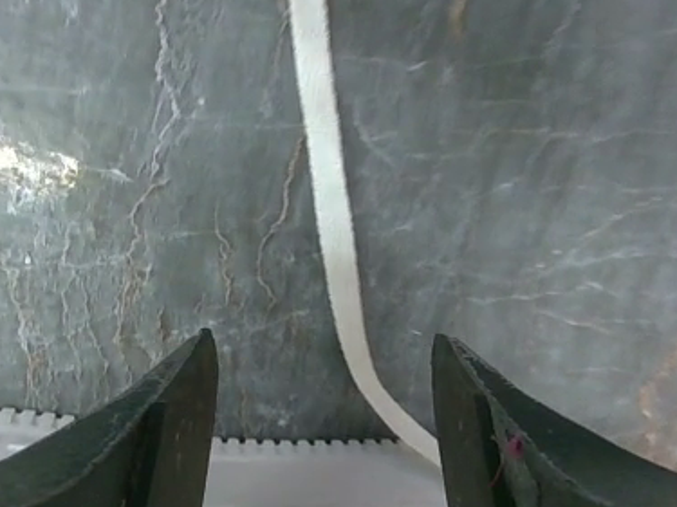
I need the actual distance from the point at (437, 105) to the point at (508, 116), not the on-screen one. 1.9 centimetres
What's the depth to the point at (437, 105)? 17.3 centimetres
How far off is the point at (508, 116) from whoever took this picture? 17.8 centimetres
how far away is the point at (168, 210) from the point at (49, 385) 5.5 centimetres
